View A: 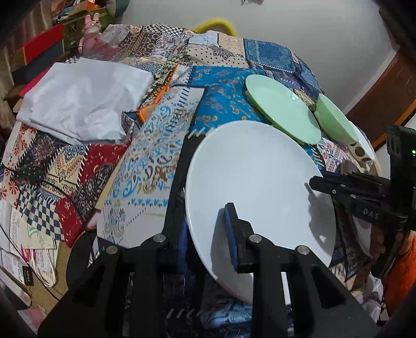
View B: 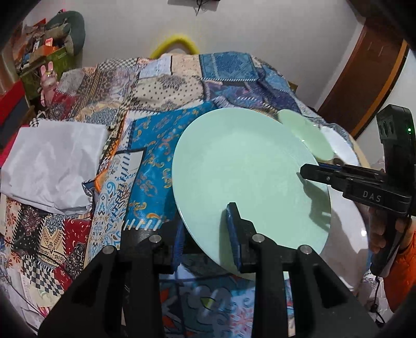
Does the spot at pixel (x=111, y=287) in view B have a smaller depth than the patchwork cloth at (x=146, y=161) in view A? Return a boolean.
True
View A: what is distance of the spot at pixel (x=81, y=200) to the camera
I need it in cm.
20.5
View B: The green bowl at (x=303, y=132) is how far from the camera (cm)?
32.2
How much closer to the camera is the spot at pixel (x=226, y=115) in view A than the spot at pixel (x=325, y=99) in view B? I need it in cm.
159.0
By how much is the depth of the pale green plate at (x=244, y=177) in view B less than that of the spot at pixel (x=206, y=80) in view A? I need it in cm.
12.0
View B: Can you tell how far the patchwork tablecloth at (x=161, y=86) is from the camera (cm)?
43.7
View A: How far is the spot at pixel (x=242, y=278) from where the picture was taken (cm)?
9.0
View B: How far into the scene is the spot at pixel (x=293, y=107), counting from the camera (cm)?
52.5
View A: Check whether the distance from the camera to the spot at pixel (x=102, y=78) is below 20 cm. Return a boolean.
False
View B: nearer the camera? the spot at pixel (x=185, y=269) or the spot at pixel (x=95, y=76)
spot at pixel (x=185, y=269)
